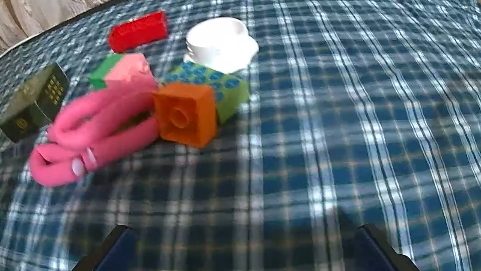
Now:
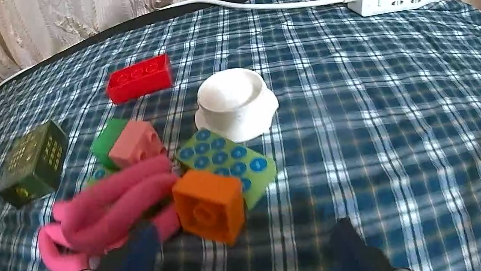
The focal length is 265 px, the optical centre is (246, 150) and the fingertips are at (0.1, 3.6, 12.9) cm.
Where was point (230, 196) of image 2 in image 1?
[202, 94]
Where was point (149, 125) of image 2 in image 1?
[142, 57]
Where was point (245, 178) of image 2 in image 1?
[220, 92]
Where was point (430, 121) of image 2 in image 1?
[399, 66]
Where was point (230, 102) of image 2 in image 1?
[214, 39]
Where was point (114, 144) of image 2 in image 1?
[108, 71]
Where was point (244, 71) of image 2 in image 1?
[229, 19]
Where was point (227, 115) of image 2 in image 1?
[210, 49]
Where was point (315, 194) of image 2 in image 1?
[282, 112]
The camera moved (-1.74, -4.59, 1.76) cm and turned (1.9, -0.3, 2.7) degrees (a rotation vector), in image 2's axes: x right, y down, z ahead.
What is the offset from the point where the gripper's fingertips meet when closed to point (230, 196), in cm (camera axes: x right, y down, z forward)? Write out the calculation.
Same point in image 1: (202, 94)
Lens distortion: small
Without the rotation = (202, 94) rotated by (-1.9, 0.3, -2.7) degrees = (201, 105)
Disparity in y = 105 − 196 = -91 px
Pixels from centre = 105 − 150 = -45 px
Depth = (focal length × move down − pixels from centre × move ahead) / disparity = (265 × (-4.59) − (-45) × 1.76) / (-91) = (-1216.35 − (-79.2)) / (-91) = -1137.15 / (-91) = 12.5 cm
Right of the camera = (x − centre x) × depth / focal length = (230 − 246) × 12.5 / 265 = -0.8 cm
Down from the camera = (y − centre y) × depth / focal length = (196 − 150) × 12.5 / 265 = 2.2 cm
From the fingertips = (right, down, depth) − fingertips = (-0.8, 2.2, 12.5) − (0.1, 3.6, 12.9) = (-0.9, -1.4, -0.4) cm
Between the fingers? maybe
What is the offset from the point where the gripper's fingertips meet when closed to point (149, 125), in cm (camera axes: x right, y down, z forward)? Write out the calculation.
Same point in image 1: (142, 57)
Lens distortion: too large to triangulate
Depth by eye ≈ 17.0 cm
Right of the camera ≈ -6.5 cm
Down from the camera ≈ -1.7 cm
From the fingertips = (right, down, depth) − fingertips = (-6.5, -1.7, 17.0) − (0.1, 3.6, 12.9) = (-6.6, -5.3, 4.1) cm
Between the fingers? no
